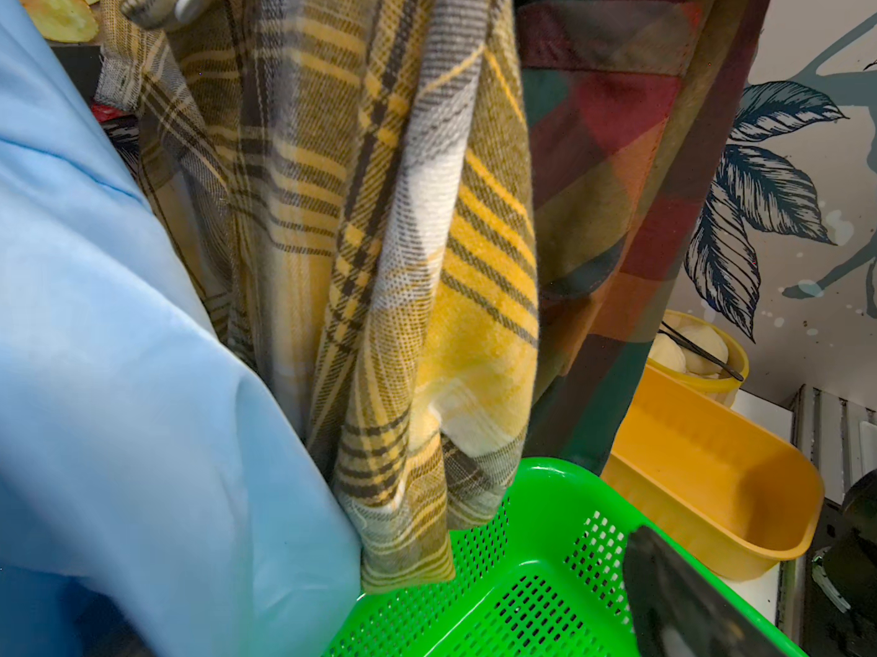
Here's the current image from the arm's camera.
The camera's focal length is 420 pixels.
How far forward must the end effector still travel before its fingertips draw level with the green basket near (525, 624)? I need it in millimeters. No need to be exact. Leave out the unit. 145
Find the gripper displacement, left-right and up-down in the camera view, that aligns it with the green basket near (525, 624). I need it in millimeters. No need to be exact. right: 86, then down: 299
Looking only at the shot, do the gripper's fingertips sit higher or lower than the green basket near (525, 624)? higher
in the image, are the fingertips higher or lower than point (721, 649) higher
